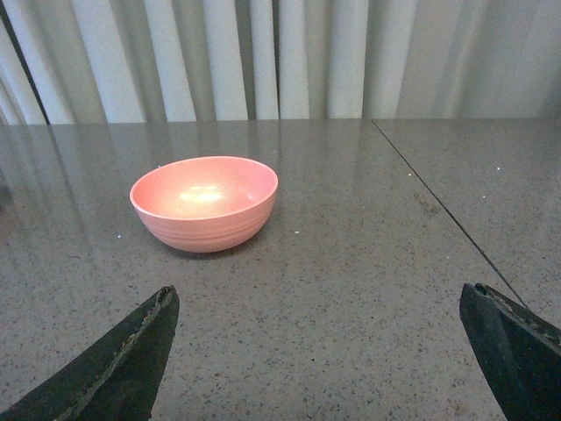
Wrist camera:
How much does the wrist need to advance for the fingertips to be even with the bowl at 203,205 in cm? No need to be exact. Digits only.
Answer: 26
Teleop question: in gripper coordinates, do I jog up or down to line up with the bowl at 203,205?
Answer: down
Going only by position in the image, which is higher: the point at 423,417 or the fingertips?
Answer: the fingertips
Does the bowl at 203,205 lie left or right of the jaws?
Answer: left
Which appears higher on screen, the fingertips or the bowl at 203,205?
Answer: the bowl at 203,205
